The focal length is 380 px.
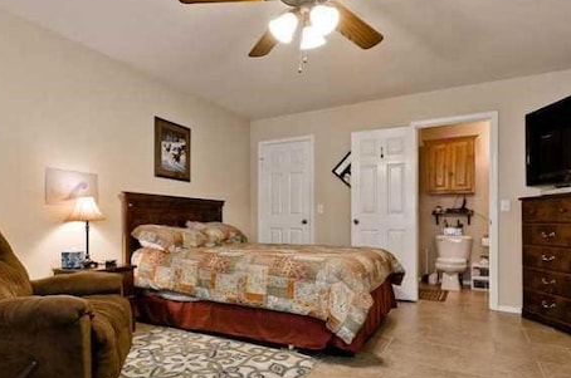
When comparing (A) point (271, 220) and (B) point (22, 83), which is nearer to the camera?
(B) point (22, 83)

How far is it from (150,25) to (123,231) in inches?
72.8

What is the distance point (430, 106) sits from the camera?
4.70m

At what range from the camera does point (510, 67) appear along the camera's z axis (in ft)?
13.1

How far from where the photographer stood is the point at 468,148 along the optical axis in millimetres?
5872

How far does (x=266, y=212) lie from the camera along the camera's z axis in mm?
5587

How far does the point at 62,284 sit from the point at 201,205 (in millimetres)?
2468

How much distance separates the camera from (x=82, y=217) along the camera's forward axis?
2.92 meters

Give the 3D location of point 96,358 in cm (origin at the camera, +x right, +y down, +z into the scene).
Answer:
(-88, 79, 167)

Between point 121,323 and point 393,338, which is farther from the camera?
point 393,338

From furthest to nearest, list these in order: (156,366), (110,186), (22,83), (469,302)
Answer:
(469,302), (110,186), (22,83), (156,366)

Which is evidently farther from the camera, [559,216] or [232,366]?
[559,216]

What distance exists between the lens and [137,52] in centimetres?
339

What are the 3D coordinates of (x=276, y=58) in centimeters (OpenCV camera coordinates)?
(-10, -121, 363)

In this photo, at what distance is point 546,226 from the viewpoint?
363cm

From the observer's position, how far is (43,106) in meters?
2.90

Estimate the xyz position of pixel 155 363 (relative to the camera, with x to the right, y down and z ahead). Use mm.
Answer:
(-843, 1128, 2359)

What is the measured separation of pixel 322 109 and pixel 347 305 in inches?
131

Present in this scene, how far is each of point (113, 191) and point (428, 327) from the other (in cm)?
311

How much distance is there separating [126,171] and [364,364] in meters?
2.71

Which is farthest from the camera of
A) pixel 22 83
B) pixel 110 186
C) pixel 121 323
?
pixel 110 186

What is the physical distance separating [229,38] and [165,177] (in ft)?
5.57

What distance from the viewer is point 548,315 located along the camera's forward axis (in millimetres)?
3540
